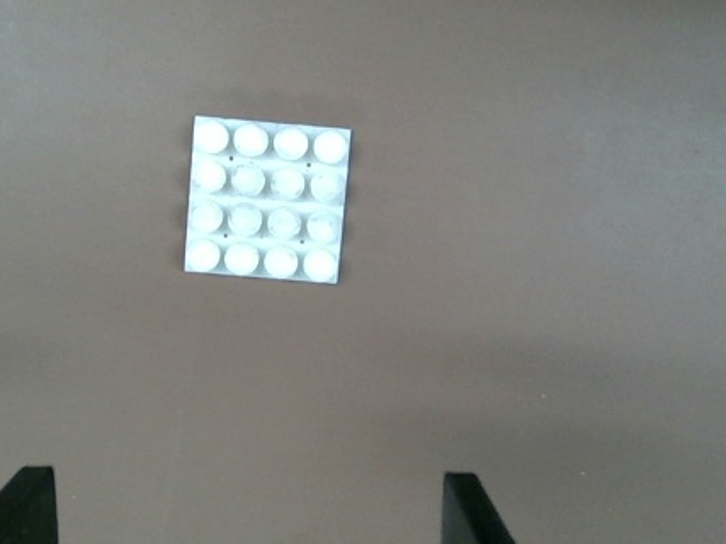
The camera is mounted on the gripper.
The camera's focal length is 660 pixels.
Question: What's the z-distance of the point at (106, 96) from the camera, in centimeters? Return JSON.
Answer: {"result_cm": 51.2}

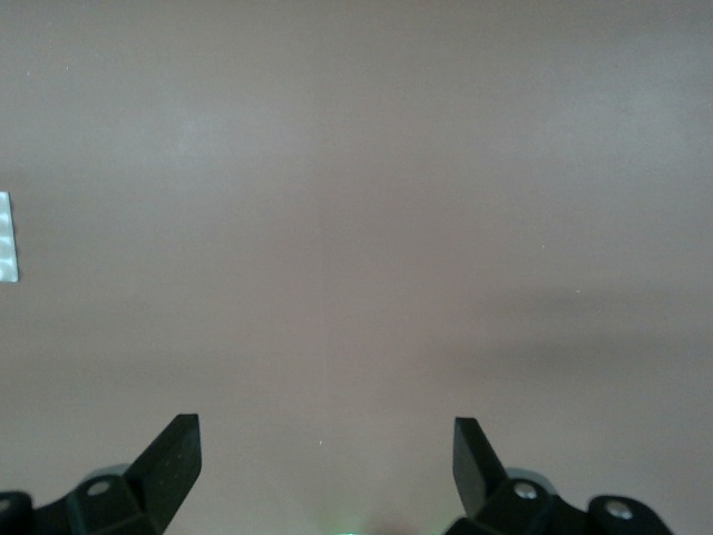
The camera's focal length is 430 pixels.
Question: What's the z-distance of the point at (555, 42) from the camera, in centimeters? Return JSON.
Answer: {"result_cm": 53.2}

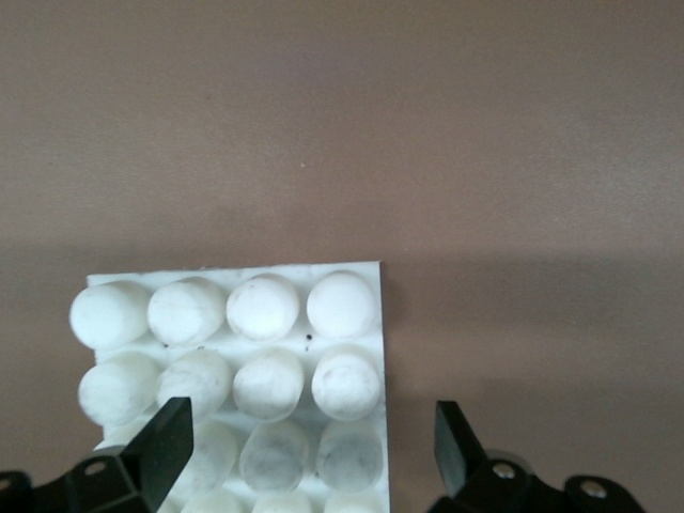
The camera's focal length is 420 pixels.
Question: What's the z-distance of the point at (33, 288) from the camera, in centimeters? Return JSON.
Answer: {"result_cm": 18.6}

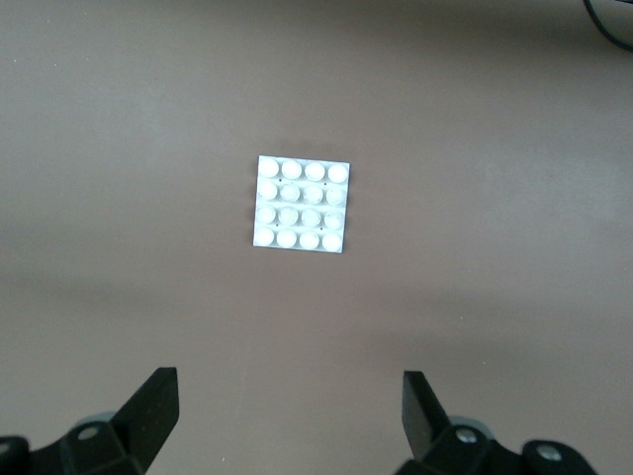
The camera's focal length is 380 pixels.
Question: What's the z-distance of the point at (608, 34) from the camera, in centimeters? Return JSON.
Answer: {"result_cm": 51.4}

